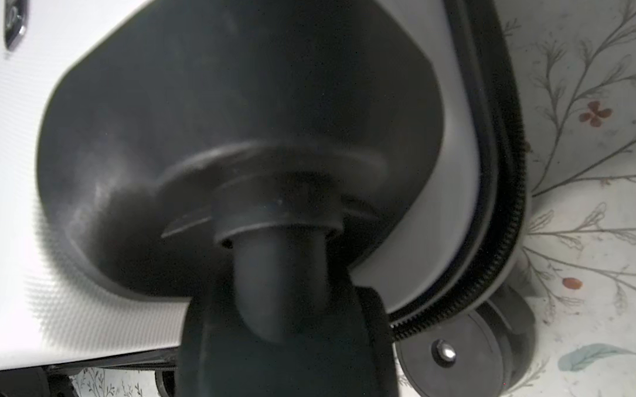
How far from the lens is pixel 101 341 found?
93mm

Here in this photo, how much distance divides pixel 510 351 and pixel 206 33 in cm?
19.0

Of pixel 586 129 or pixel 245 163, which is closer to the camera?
pixel 245 163

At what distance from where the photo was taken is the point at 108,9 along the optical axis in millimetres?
72

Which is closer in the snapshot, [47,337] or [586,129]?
[47,337]

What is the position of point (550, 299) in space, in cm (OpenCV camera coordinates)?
(12.0, 5.0, 21.0)

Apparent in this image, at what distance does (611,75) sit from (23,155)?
9.68 inches

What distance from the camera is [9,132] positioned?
93mm

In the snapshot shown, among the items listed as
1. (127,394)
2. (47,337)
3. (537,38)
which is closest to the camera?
(47,337)

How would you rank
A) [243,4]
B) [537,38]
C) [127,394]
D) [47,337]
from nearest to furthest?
[243,4], [47,337], [537,38], [127,394]

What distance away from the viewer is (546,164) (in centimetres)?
21.8

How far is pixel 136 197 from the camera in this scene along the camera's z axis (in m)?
0.07

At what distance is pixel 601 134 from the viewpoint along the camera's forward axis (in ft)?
0.68

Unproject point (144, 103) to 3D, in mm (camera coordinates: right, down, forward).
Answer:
(-27, -14, 61)

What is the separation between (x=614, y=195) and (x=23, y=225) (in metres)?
0.24

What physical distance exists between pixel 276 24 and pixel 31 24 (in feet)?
0.23

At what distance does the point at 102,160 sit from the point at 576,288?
0.22 metres

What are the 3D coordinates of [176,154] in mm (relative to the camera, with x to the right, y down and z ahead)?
(-22, -6, 60)

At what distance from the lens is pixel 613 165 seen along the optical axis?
20.1 centimetres

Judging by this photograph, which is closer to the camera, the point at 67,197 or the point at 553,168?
the point at 67,197

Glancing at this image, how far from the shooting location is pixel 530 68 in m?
0.23

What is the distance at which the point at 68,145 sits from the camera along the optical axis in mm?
69
